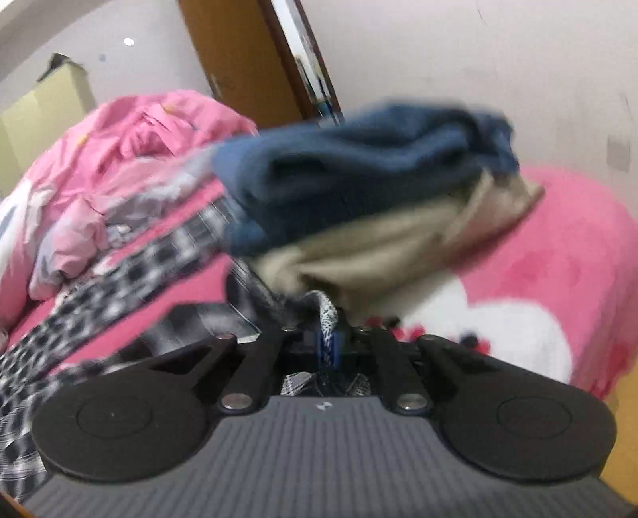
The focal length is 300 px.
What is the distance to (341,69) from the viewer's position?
147.6 cm

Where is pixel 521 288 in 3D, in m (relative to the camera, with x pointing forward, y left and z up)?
(0.164, -0.129, -0.027)

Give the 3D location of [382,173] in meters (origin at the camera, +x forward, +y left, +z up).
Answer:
(0.167, -0.034, 0.043)

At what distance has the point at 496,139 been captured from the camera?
19.6 centimetres

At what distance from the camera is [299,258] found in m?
0.177

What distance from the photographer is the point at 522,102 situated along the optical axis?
0.698 m

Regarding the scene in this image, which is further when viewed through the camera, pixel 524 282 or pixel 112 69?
pixel 112 69

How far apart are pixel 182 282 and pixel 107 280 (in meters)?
0.267

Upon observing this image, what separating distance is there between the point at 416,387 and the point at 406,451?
2.1 centimetres

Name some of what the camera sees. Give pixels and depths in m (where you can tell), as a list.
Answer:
- plaid fabric (328,319)
- legs (120,275): 0.457 m
- blue garment (359,175): 0.166 m

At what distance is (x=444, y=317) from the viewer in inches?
6.78

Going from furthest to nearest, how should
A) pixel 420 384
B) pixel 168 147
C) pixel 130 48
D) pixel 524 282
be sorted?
pixel 130 48, pixel 168 147, pixel 524 282, pixel 420 384

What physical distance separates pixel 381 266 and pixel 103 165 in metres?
0.894

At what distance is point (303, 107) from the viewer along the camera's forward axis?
2448 mm

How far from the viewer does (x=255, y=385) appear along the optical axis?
6.3 cm

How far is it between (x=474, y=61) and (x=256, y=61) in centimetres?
193.5

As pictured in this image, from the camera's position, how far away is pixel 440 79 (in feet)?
3.100

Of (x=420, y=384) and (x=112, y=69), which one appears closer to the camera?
(x=420, y=384)
